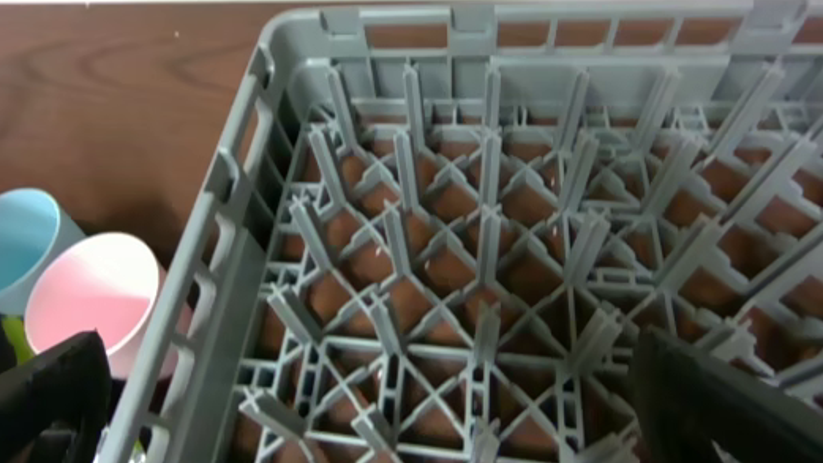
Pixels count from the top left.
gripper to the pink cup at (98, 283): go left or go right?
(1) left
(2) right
(1)
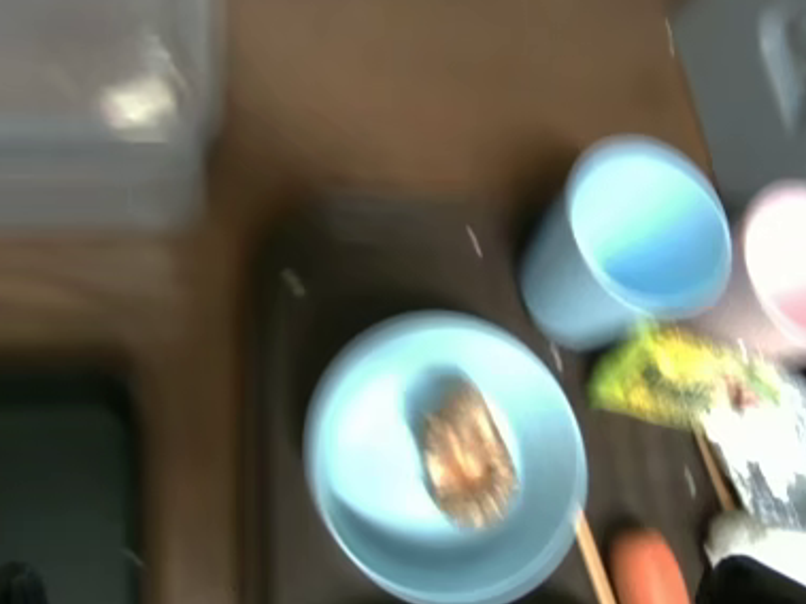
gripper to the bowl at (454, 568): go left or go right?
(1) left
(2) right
(2)
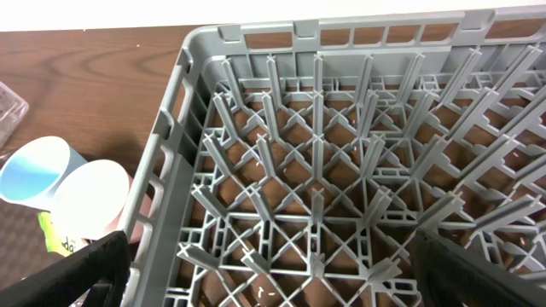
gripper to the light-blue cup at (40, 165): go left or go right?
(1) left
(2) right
(1)
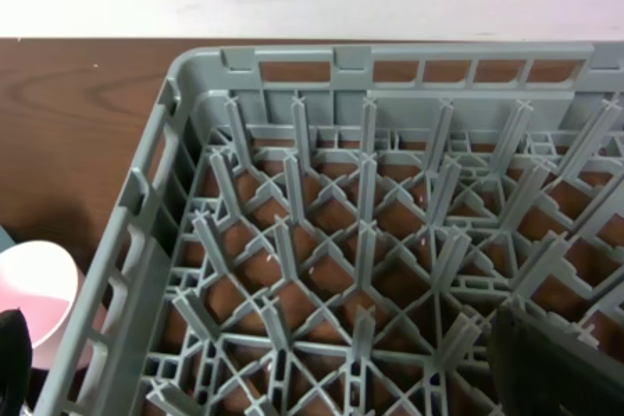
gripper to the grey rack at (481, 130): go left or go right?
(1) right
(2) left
(1)
